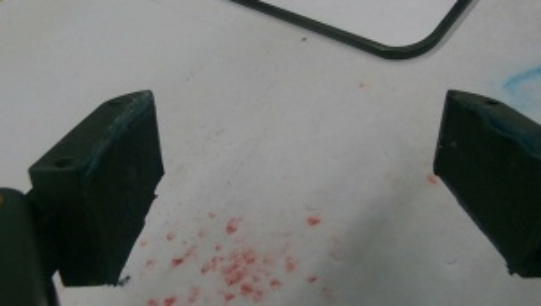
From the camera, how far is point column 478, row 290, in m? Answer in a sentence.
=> Looking through the camera, point column 478, row 290 is about 0.119 metres away.
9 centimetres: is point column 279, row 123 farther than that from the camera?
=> yes
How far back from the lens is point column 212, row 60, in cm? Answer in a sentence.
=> Point column 212, row 60 is at a depth of 21.0 centimetres.
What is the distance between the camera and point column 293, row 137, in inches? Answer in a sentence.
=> Along the camera's viewing axis, point column 293, row 137 is 6.7 inches out.
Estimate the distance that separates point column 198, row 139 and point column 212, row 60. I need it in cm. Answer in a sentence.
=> As the crow flies, point column 198, row 139 to point column 212, row 60 is 5.1 centimetres.
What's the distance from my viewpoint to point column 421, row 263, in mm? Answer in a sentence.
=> Point column 421, row 263 appears at a camera distance of 128 millimetres.
